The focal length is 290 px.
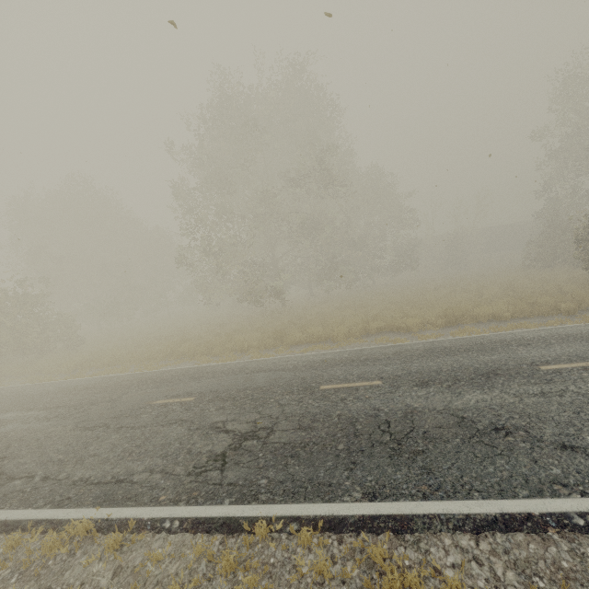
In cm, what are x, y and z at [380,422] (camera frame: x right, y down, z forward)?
(160, 239, 548)

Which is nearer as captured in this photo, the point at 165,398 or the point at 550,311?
the point at 165,398

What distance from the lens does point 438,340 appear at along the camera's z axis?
10.3 metres

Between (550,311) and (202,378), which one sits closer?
(202,378)

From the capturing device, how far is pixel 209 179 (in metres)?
19.6

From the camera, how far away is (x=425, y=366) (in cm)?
776

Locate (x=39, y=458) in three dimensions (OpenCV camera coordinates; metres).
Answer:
(-5.38, 3.46, 6.20)

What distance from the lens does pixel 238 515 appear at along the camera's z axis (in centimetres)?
397

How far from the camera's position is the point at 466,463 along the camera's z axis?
4191 millimetres

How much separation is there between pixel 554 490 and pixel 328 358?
22.0 feet

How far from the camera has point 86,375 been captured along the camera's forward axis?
46.0 feet

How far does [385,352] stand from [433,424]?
4582 mm

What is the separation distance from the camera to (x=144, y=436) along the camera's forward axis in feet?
21.0

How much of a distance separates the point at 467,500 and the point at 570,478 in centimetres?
134

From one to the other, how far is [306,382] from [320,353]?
292 centimetres

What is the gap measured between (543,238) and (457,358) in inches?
1008

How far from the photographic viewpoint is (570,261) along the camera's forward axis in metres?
22.7

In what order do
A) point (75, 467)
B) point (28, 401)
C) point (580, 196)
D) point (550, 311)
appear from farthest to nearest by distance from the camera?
point (580, 196) → point (550, 311) → point (28, 401) → point (75, 467)

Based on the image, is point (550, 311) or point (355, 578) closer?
point (355, 578)

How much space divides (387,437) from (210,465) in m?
3.09

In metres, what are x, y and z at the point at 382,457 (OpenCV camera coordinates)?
(1.36, 2.54, 4.57)

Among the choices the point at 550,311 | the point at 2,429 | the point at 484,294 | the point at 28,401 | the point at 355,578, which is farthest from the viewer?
the point at 484,294

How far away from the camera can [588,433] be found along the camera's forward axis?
4.36m
